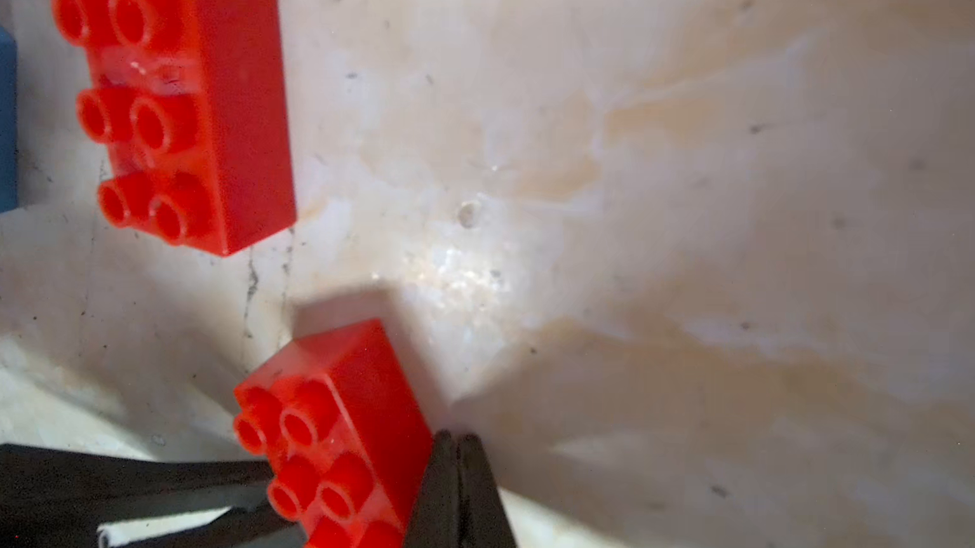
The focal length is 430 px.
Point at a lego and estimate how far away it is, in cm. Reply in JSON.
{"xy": [333, 420], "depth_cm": 8.8}
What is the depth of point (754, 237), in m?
0.06
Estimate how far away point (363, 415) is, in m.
0.09
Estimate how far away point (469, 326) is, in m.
0.09
